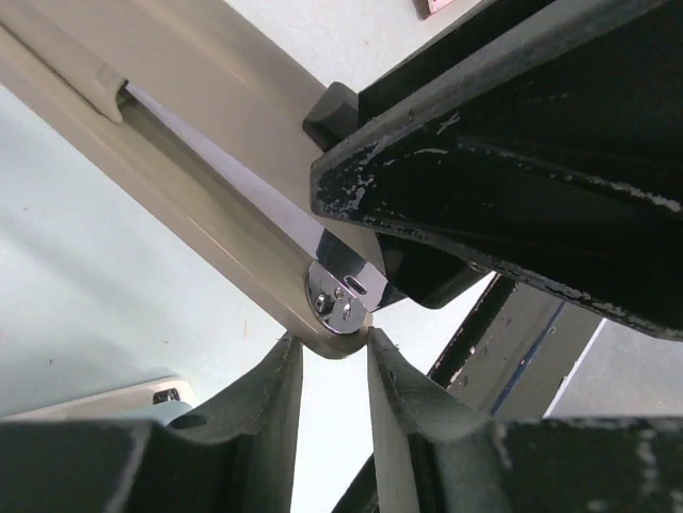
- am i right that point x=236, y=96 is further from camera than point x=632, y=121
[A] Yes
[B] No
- A
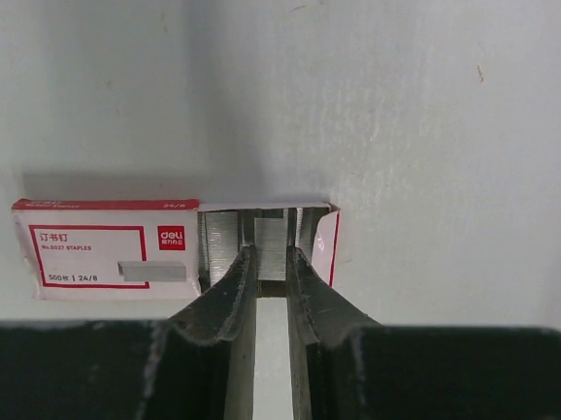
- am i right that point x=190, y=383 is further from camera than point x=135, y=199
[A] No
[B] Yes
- A
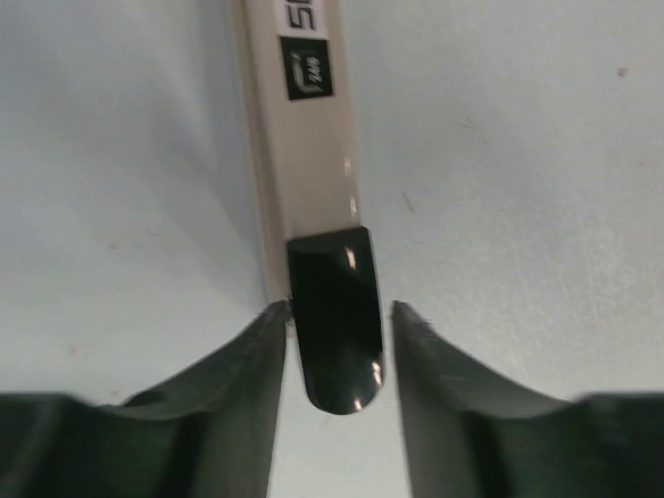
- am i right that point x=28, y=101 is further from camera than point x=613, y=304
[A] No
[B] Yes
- A
